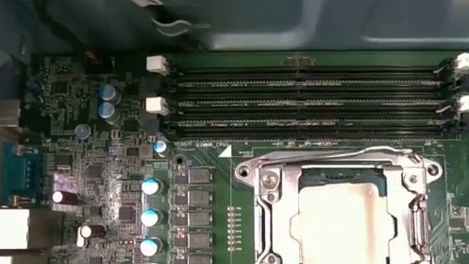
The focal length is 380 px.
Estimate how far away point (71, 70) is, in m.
0.19
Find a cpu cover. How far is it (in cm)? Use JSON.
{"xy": [274, 228], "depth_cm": 17.7}
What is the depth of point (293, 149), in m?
0.19
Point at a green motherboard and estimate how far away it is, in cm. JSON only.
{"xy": [202, 191], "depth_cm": 17.9}
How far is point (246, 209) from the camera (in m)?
0.18
